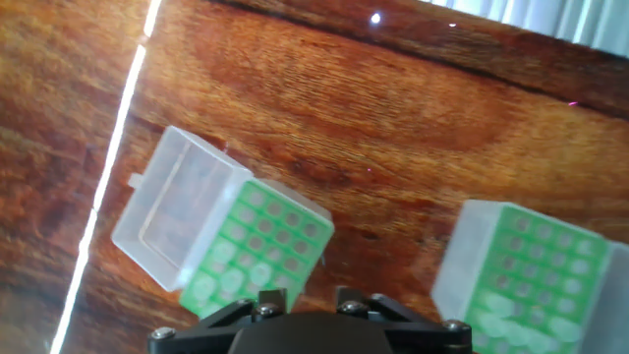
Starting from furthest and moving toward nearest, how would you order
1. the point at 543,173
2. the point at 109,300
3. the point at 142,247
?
1. the point at 109,300
2. the point at 543,173
3. the point at 142,247

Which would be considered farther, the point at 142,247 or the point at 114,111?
the point at 114,111

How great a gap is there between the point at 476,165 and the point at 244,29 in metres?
0.305

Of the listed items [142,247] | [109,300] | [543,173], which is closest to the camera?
[142,247]

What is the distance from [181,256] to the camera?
20.16 inches

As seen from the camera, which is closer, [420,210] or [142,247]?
[142,247]

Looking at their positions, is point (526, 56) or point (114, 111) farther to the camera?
point (114, 111)

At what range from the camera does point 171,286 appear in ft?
1.304

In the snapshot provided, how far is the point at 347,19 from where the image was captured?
0.505 meters

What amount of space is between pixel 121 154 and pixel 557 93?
0.498 meters

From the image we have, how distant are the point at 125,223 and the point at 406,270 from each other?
302 millimetres

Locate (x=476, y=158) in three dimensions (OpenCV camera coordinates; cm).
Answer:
(17.6, -1.6, 49.4)

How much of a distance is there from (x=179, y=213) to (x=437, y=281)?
0.301 m

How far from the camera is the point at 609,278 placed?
43.2cm

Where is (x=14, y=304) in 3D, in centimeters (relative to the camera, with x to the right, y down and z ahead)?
(-36.1, 15.6, 52.9)

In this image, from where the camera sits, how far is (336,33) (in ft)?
1.658

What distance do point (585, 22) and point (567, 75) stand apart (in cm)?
6.2

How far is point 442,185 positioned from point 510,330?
0.593 ft

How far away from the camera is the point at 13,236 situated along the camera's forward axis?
1.739ft

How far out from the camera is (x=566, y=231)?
359mm

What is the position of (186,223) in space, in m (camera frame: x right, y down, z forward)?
(-0.151, 0.058, 0.513)

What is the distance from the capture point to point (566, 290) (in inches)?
14.07

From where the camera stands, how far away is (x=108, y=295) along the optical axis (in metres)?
0.522
